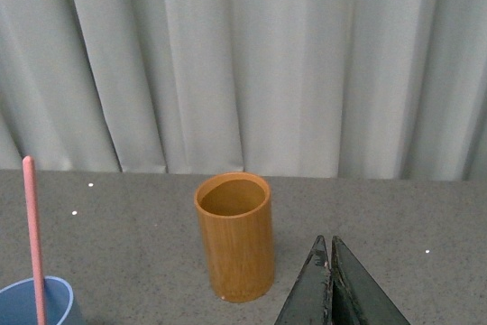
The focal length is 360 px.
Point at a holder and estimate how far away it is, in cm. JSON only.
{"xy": [236, 236], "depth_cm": 36.0}
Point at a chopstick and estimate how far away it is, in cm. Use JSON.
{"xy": [33, 246], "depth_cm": 27.0}
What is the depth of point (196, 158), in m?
0.64
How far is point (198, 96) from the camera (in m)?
0.56
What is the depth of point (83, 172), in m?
0.66
